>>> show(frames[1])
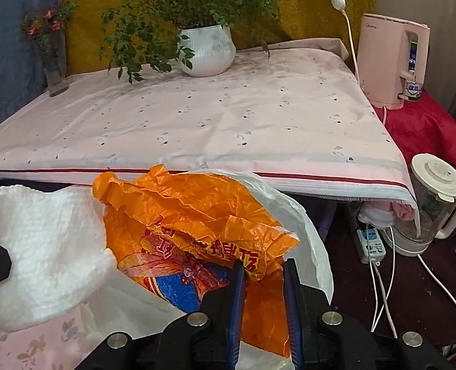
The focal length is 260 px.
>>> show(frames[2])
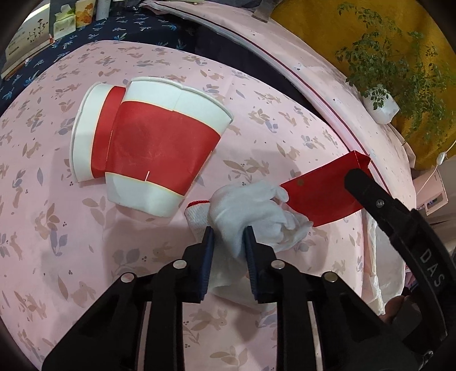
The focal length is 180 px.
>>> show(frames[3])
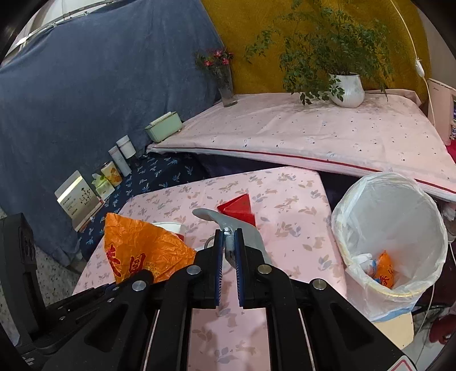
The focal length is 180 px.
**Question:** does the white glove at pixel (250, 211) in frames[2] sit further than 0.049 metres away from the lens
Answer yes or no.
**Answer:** yes

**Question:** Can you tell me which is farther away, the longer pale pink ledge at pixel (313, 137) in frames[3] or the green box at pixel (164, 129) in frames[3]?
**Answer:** the green box

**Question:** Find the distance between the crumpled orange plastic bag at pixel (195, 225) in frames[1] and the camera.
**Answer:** around 0.137 metres

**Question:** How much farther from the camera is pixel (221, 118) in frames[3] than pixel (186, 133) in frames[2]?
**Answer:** 0.752 metres

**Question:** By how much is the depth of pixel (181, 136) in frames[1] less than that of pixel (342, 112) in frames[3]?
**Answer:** 0.110 metres

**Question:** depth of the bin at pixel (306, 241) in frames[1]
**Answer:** around 0.245 metres

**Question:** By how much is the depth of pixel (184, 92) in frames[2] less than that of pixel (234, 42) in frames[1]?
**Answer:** 0.667 metres

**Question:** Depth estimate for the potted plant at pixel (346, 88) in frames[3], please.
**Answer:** around 0.470 metres

